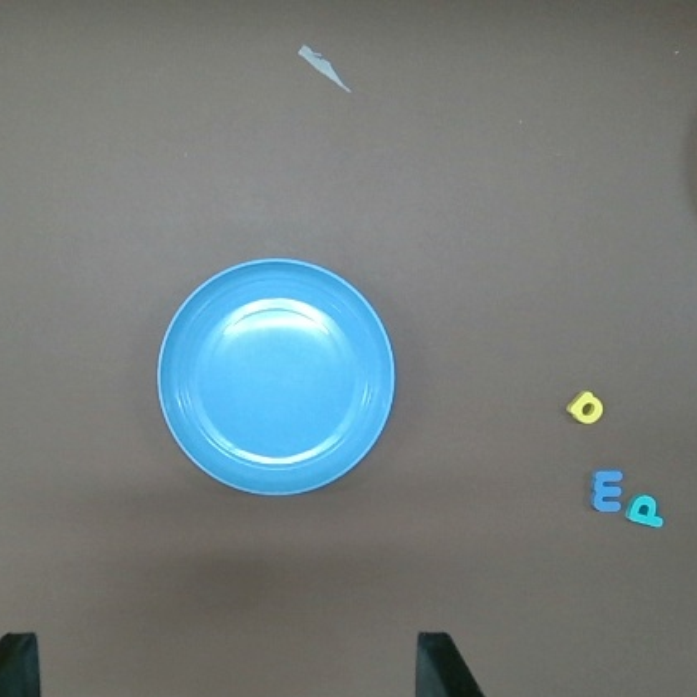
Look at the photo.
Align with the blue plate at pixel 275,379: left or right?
Right.
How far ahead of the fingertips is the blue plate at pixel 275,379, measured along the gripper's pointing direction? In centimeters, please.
39.7 cm.
